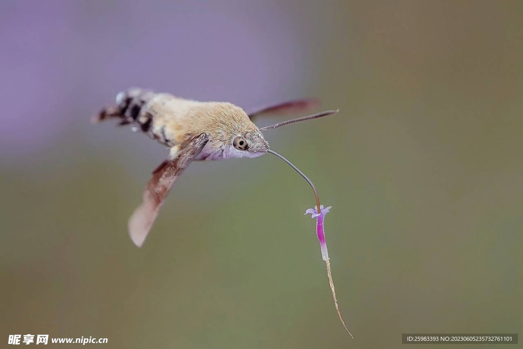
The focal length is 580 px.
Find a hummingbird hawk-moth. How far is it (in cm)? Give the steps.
Location: (193, 138)
Endpoints: (94, 122), (335, 111)
Span in the image = √((335 - 94)² + (122 - 111)²) = 241 px
Actual span ≈ 4.5 cm
Depth = focal length · actual span / span in the image = 580 · 4.5 / 241 = 10.8 cm
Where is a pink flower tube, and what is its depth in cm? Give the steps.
Location: (321, 227)
Endpoints: (319, 205), (325, 261)
Span in the image = √((325 - 319)² + (261 - 205)²) = 56 px
Actual span ≈ 1.1 cm
Depth = focal length · actual span / span in the image = 580 · 1.1 / 56 = 11.4 cm
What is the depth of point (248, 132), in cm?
10.5
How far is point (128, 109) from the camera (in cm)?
12.3
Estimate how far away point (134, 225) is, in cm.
9.5
